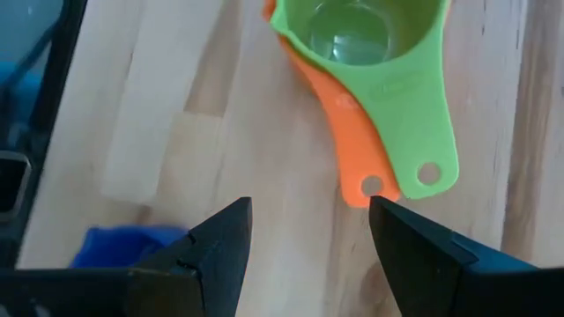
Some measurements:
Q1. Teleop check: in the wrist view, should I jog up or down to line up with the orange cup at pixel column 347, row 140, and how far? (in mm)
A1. up by 17

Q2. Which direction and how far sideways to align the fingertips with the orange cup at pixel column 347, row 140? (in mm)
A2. right by 18

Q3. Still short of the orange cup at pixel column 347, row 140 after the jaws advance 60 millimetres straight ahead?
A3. no

